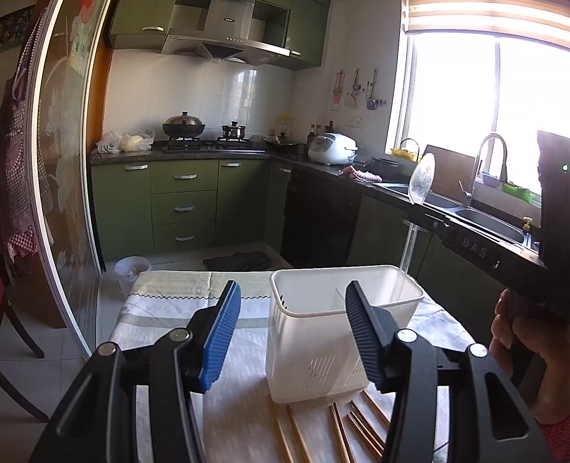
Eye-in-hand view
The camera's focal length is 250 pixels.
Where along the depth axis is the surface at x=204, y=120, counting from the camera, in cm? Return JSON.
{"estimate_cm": 191.4}
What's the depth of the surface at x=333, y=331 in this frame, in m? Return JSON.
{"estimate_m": 0.193}
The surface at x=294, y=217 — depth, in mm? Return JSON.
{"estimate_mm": 1636}
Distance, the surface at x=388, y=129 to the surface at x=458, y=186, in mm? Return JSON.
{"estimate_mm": 671}
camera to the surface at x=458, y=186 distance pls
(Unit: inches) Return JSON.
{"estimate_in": 44.3}
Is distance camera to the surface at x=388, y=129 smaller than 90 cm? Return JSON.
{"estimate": false}
